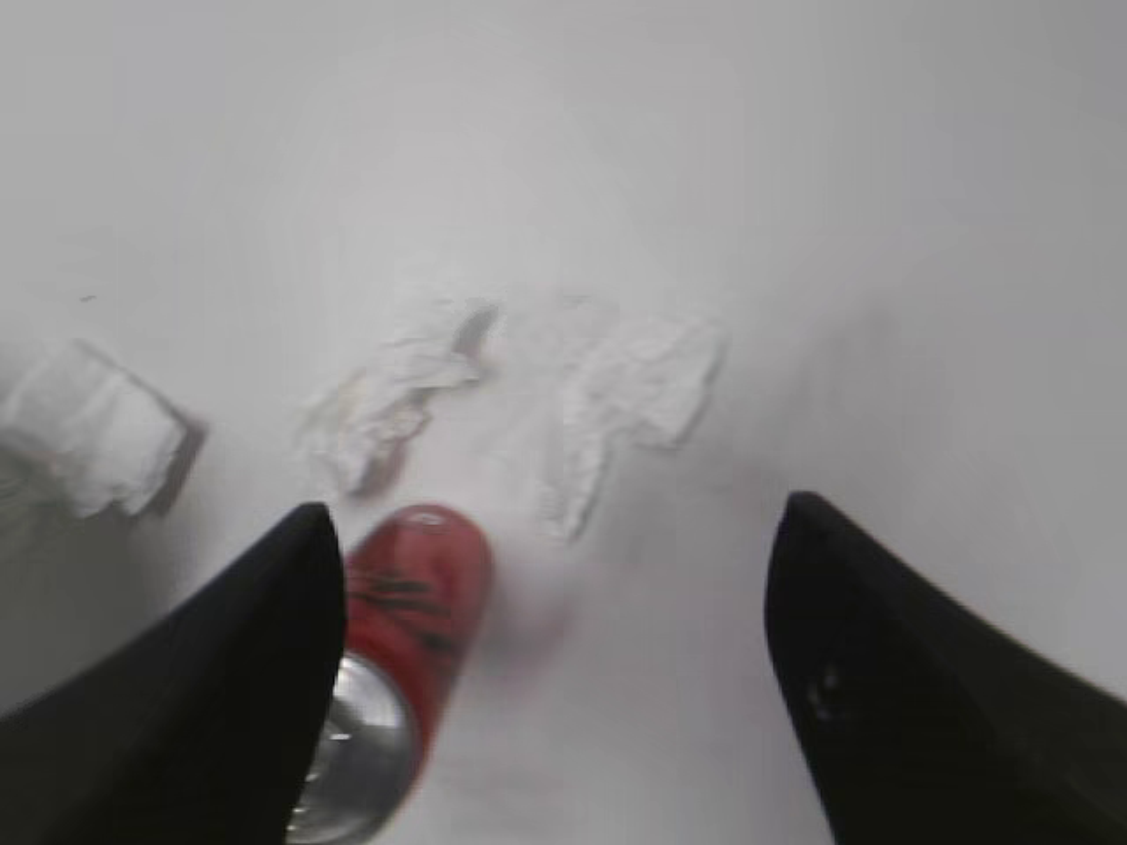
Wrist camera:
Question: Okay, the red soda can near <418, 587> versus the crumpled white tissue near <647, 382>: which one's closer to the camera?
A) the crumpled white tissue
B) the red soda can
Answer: B

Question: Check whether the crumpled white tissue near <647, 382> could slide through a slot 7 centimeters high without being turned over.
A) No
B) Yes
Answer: B

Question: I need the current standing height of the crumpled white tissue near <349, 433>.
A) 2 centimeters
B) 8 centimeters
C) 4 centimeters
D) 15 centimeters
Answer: A

